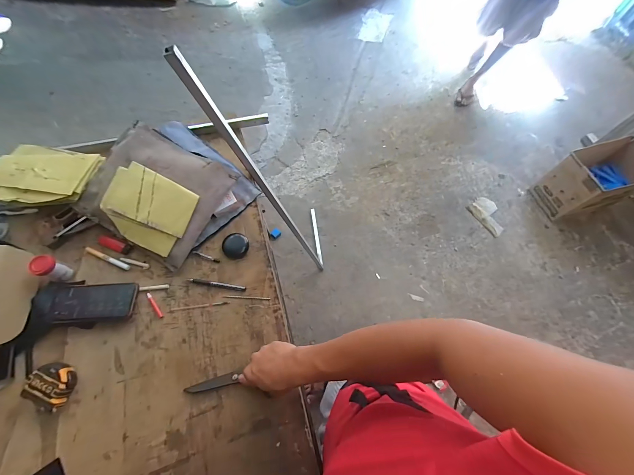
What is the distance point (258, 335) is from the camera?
583mm

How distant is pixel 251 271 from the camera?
2.081 ft

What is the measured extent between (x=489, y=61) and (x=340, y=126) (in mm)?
1208

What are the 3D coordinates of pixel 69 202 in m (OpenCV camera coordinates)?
(-0.550, -0.078, 0.612)

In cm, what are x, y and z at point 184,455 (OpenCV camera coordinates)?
(-24.4, 40.0, 50.5)

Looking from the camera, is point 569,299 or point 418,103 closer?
point 569,299

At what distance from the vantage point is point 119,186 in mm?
610

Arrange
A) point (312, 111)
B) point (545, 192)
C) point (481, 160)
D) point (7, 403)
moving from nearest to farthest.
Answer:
1. point (7, 403)
2. point (545, 192)
3. point (481, 160)
4. point (312, 111)

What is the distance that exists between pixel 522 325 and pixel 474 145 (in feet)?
4.05

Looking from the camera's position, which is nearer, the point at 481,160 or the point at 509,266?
the point at 509,266

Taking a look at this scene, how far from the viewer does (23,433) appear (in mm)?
535

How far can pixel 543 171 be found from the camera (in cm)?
190.3

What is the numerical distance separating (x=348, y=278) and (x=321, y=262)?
0.17 meters

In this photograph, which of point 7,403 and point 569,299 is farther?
point 569,299

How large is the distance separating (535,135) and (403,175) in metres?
1.09

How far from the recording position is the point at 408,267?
1565mm

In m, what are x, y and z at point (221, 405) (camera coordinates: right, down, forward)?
(-0.185, 0.327, 0.534)

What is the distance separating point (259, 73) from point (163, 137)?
189.2 centimetres

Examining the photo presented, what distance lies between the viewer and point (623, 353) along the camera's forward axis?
1.40 meters

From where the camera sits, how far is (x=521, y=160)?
1.82 m

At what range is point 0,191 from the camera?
621 mm

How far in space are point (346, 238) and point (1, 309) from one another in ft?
4.49

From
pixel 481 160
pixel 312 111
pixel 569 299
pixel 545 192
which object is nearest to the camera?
pixel 569 299
